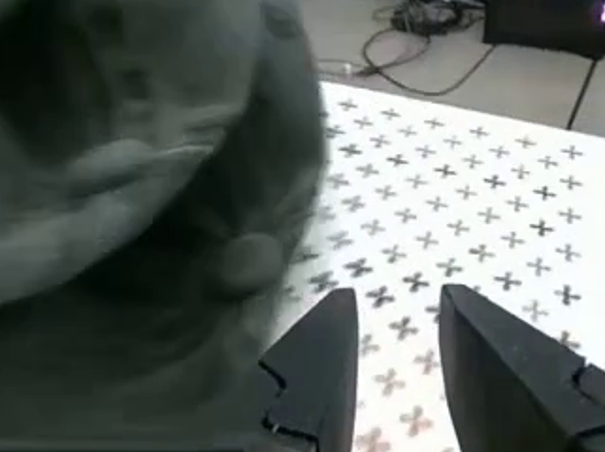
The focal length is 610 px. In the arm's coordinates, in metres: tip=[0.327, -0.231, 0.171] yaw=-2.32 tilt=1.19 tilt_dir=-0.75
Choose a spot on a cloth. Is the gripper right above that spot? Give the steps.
Cloth: at (104, 104)
Going straight down, the gripper lands at: (382, 425)
Gap right in the image ~ -0.064 m
Gap up in the image ~ 0.051 m
Image right, in the arm's axes = (cos(yaw), sin(yaw)) = (cos(-2.32), sin(-2.32)) = (-0.681, -0.732)
Image up, in the arm's axes = (-sin(yaw), cos(yaw)) = (0.732, -0.681)
Move = gap right * image right + gap up * image up = -0.064 * (-0.681, -0.732) + 0.051 * (0.732, -0.681) = (0.081, 0.012) m
Goal = tip + move = (0.327, -0.231) + (0.081, 0.012) = (0.408, -0.219) m
Distance to move = sqrt(0.081**2 + 0.012**2) = 0.082 m
Lined up (within 0.02 m)? 0.082 >= 0.02, so no
